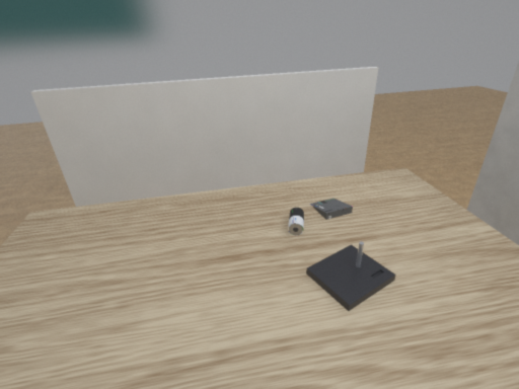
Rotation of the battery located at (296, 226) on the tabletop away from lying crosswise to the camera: 82 degrees
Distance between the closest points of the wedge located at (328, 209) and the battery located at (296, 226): 0.036 m
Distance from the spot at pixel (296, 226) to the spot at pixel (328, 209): 0.091 m
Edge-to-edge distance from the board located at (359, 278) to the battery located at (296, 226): 0.071 m
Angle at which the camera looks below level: 30 degrees
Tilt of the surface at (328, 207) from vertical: 78 degrees
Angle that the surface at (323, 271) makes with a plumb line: 90 degrees
